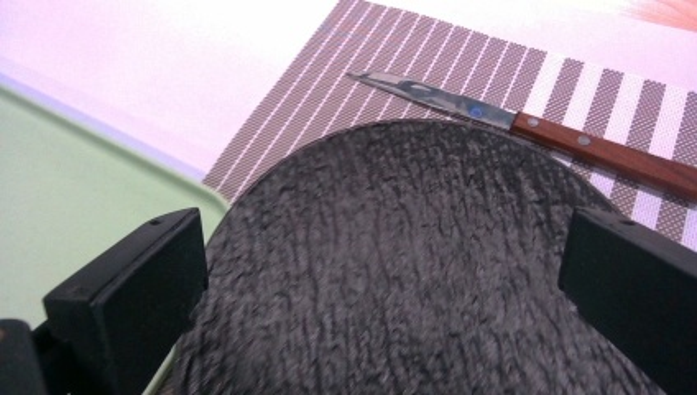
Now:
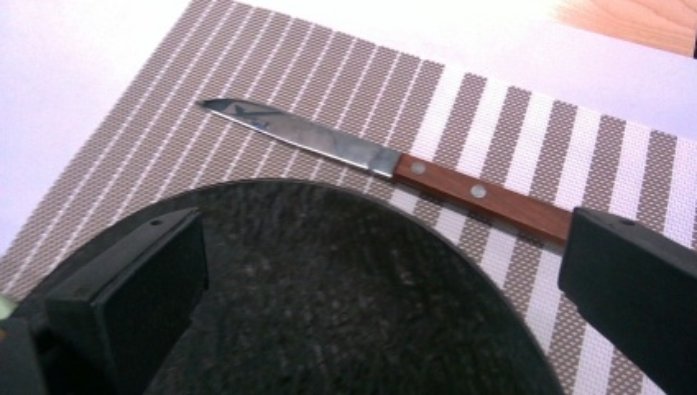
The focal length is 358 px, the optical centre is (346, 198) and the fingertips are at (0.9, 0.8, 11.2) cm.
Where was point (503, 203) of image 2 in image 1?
[605, 150]
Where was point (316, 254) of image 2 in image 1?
[457, 176]
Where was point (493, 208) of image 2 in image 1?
[597, 153]
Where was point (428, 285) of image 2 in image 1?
[549, 199]
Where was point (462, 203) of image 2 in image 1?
[568, 150]
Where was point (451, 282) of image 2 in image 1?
[568, 196]
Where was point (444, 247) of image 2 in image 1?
[563, 170]
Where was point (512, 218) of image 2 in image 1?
[613, 161]
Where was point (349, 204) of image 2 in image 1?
[485, 139]
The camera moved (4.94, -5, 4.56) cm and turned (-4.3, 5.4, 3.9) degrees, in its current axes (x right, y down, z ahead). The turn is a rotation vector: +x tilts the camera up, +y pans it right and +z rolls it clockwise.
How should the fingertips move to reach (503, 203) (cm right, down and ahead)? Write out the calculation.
Match in image 1: (605, 150)
Lens distortion: small
Without the rotation = (605, 150) rotated by (4.3, -5.4, -3.9) degrees = (555, 110)
Parallax in y = 110 - 203 = -93 px
Pixels from centre = 110 - 198 = -88 px
Depth = (focal length * move down - pixels from centre * move ahead) / parallax = (358 * (-5) - (-88) * 4.56) / (-93) = (-1790 - (-401.28)) / (-93) = -1388.72 / (-93) = 14.9 cm
Right of the camera = (x - centre x) * depth / focal length = (503 - 346) * 14.9 / 358 = 6.5 cm
Down from the camera = (y - centre y) * depth / focal length = (203 - 198) * 14.9 / 358 = 0.2 cm
From the fingertips = (right, down, depth) - fingertips = (6.5, 0.2, 14.9) - (0.9, 0.8, 11.2) = (5.6, -0.6, 3.7) cm
Would closing now pinch that exact spot? no
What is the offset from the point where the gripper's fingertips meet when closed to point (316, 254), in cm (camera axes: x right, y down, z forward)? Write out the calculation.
Match in image 1: (457, 176)
Lens distortion: small
Without the rotation = (457, 176) rotated by (4.3, -5.4, -3.9) degrees = (419, 143)
Parallax in y = 143 - 254 = -111 px
Pixels from centre = 143 - 198 = -55 px
Depth = (focal length * move down - pixels from centre * move ahead) / parallax = (358 * (-5) - (-55) * 4.56) / (-111) = (-1790 - (-250.8)) / (-111) = -1539.2 / (-111) = 13.9 cm
Right of the camera = (x - centre x) * depth / focal length = (316 - 346) * 13.9 / 358 = -1.2 cm
Down from the camera = (y - centre y) * depth / focal length = (254 - 198) * 13.9 / 358 = 2.2 cm
From the fingertips = (right, down, depth) - fingertips = (-1.2, 2.2, 13.9) - (0.9, 0.8, 11.2) = (-2.1, 1.4, 2.7) cm
Would closing now pinch that exact spot? no
